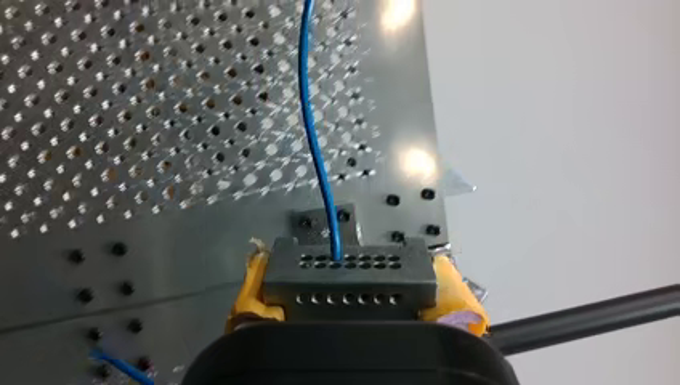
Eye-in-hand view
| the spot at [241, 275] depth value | 376 mm |
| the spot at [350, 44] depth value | 370 mm |
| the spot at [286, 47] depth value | 363 mm |
